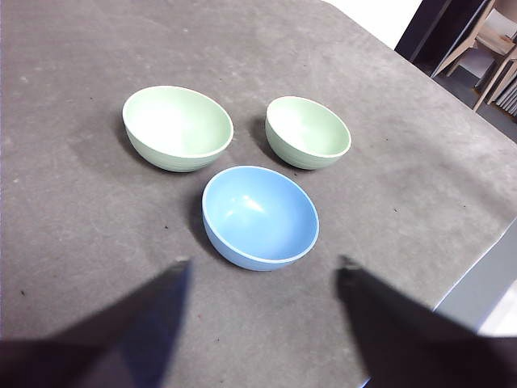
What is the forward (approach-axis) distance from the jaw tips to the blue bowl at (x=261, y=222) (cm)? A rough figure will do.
31 cm
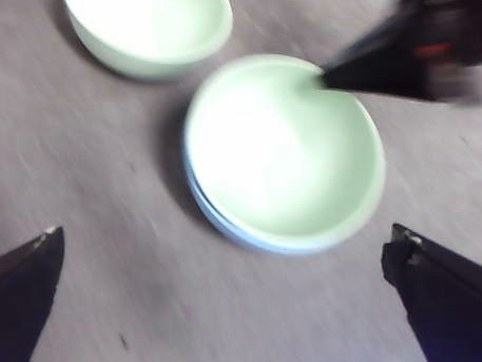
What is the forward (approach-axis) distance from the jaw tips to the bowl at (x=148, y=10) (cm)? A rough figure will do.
36 cm
